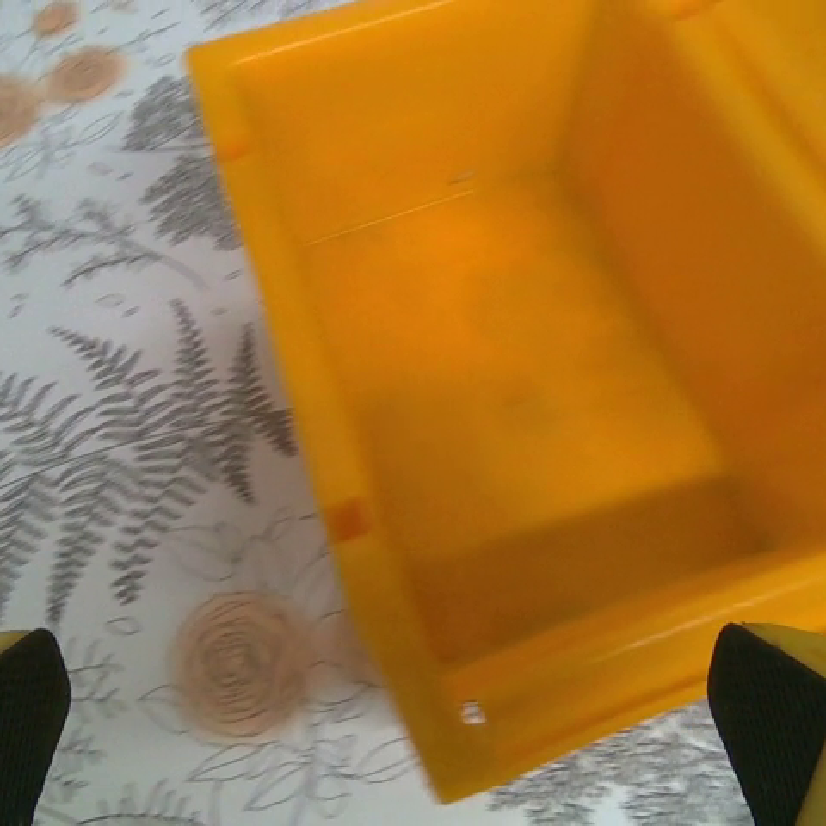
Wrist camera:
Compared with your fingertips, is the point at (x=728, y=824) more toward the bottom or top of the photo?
bottom
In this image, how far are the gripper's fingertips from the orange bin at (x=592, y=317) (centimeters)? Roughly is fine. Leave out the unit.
15
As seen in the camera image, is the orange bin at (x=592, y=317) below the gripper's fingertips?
no
